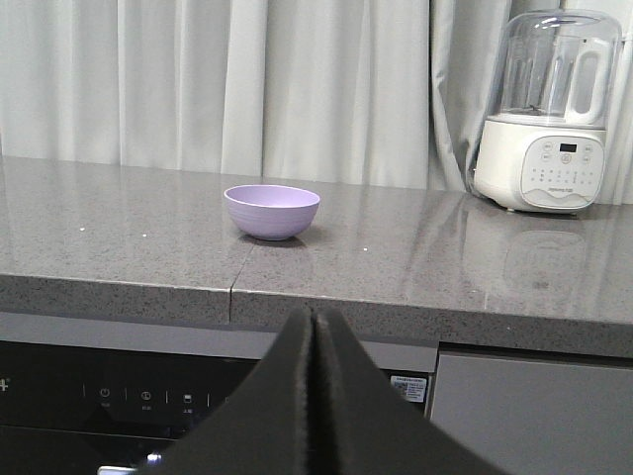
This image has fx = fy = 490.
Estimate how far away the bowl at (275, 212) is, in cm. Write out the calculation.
Actual size: about 11.7 cm
Edges: (228, 212), (316, 212)
Size in the image = 316 - 228 = 88 px
Distance = focal length * actual size / size in the image = 490 * 11.7 / 88 = 65.1 cm
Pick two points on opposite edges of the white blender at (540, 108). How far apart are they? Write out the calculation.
Actual size: about 23.3 cm
Edges: (490, 102), (605, 117)
Size in the image = sqrt((605 - 490)^2 + (117 - 102)^2) = 116 px
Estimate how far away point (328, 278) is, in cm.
56.6
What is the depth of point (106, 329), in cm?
54.2
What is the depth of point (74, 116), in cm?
112.5
